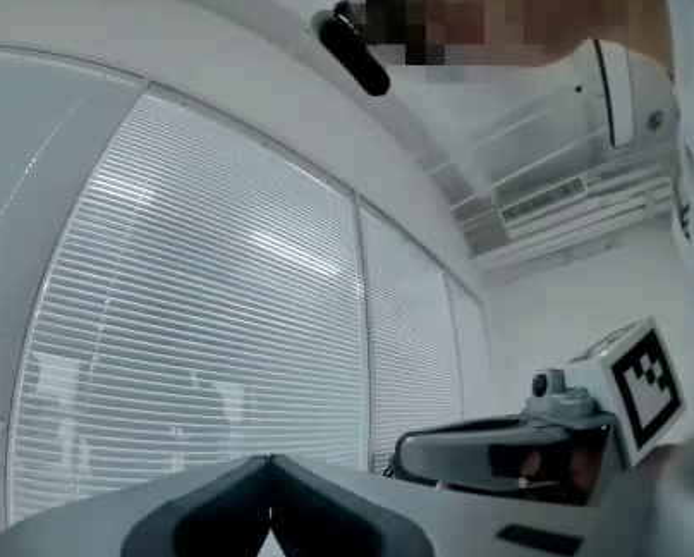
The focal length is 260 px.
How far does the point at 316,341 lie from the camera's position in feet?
2.867

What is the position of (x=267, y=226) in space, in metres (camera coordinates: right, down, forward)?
(-0.274, -0.193, 0.899)

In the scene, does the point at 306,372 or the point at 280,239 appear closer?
the point at 306,372

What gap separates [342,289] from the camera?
1084mm

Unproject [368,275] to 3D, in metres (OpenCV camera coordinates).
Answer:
(0.101, -0.013, 1.262)

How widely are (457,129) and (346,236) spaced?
1986 millimetres

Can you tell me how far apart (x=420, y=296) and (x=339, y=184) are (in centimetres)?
81.1

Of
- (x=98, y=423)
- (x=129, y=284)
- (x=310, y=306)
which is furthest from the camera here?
(x=310, y=306)

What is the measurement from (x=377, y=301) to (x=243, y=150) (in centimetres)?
87.0

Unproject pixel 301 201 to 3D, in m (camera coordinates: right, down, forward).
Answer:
(-0.181, -0.327, 1.099)

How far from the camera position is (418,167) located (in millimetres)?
2824

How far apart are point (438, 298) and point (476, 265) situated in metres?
1.507

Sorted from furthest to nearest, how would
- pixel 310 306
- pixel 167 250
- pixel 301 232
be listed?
pixel 301 232 > pixel 310 306 > pixel 167 250

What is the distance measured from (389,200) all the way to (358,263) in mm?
764

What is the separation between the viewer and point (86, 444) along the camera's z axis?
272 mm

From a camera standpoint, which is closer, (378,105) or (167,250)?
(167,250)

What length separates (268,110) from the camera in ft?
3.977

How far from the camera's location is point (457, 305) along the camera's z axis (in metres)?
2.237

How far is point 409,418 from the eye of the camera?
114.7cm

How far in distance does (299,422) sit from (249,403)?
18.9cm

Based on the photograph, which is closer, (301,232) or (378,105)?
(301,232)

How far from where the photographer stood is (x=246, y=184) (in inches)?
35.52

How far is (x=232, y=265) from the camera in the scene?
729mm
